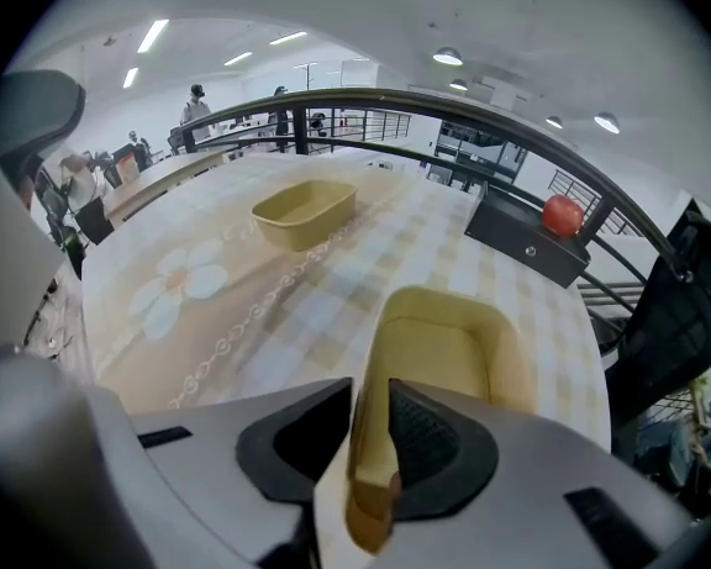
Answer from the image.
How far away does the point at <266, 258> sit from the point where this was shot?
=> 247 mm
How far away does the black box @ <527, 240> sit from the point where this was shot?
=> 247 mm
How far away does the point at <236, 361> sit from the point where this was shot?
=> 157 mm
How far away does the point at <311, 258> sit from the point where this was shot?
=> 249 mm
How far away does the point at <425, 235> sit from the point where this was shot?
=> 304 mm
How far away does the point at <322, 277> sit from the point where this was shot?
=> 229 mm
